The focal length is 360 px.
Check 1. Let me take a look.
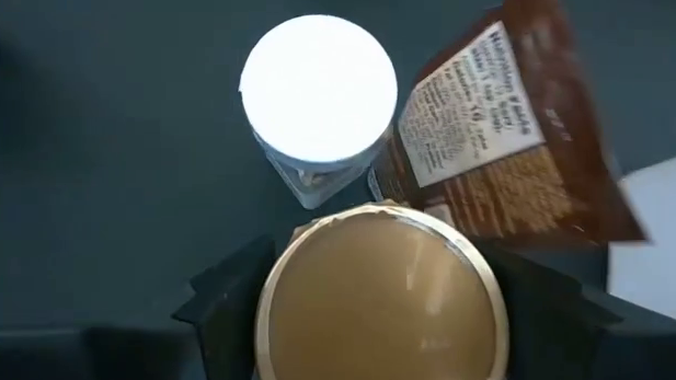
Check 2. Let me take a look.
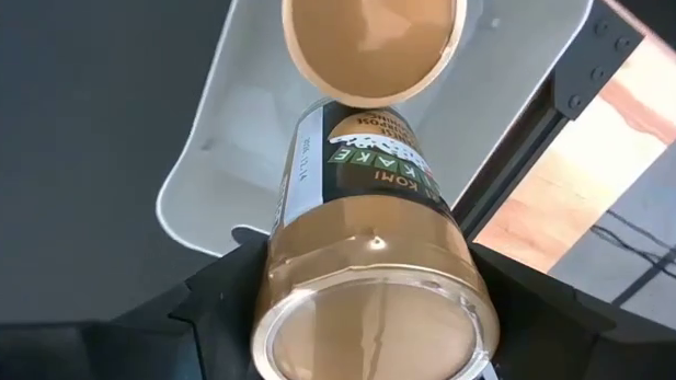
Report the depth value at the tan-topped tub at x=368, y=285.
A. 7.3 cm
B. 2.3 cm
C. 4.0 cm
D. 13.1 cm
A
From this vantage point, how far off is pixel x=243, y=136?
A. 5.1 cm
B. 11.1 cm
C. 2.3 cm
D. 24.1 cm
D
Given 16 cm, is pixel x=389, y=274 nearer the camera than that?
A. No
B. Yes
B
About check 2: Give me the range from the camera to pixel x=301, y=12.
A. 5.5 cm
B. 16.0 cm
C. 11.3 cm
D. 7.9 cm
C
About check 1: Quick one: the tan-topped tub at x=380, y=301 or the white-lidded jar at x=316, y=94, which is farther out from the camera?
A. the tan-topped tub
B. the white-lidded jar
B
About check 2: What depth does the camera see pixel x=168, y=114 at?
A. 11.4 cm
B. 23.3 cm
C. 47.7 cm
B
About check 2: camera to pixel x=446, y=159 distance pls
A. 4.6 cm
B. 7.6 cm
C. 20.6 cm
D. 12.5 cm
C
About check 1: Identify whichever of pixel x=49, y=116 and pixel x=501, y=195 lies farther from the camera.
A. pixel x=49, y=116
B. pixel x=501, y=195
A
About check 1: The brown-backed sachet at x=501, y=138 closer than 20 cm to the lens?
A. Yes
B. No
A
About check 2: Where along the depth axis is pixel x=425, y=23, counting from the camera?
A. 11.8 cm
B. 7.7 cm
A
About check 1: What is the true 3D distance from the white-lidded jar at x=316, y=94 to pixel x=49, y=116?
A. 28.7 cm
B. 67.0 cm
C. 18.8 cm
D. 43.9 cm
C
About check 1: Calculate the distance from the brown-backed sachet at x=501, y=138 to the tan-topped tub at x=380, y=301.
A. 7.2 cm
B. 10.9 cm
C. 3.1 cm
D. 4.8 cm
A
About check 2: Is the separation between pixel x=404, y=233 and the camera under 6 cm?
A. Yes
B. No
B
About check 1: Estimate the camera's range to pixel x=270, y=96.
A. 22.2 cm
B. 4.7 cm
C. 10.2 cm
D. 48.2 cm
C
